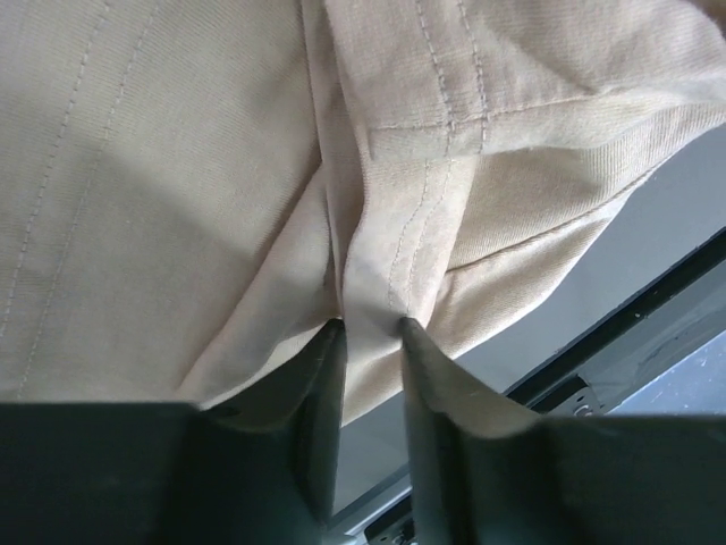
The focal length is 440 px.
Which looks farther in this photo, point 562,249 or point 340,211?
point 562,249

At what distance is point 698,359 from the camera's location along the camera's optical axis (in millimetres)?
393

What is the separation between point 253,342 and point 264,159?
0.06 m

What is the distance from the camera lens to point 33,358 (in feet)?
0.34

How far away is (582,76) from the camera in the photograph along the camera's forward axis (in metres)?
0.07

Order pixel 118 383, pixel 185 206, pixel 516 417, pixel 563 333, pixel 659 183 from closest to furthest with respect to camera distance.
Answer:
pixel 516 417 < pixel 185 206 < pixel 118 383 < pixel 659 183 < pixel 563 333

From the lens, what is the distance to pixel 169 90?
3.31 inches

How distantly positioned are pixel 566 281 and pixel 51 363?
8.22 inches

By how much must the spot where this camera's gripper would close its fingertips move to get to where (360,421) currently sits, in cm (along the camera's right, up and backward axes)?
(-0.5, -5.6, -7.5)

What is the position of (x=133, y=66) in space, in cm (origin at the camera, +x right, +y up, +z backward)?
(-4.3, 3.8, -8.0)

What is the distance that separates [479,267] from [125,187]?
109mm

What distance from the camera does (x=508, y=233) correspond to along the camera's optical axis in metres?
0.14

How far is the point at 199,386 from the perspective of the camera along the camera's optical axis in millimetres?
135

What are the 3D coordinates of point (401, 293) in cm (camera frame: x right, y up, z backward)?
(1.0, -0.6, -13.8)

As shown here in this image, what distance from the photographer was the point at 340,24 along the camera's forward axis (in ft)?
0.26

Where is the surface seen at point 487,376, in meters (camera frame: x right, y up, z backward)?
(0.068, -0.059, -0.253)

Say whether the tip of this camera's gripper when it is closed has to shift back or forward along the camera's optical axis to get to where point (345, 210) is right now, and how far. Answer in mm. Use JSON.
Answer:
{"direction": "back", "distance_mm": 36}

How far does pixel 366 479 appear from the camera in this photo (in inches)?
10.91

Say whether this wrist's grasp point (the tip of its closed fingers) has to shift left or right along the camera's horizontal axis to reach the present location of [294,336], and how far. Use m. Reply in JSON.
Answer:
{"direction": "left", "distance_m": 0.026}

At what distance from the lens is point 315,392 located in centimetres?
8.8

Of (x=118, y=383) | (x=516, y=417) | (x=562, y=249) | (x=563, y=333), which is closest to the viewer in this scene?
(x=516, y=417)

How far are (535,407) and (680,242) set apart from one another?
136mm

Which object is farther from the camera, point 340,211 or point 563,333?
point 563,333

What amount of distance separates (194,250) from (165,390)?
0.05 meters

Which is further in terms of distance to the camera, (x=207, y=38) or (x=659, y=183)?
(x=659, y=183)

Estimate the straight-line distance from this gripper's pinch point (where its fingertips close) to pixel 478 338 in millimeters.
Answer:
44

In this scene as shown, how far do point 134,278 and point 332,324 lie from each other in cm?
5.8
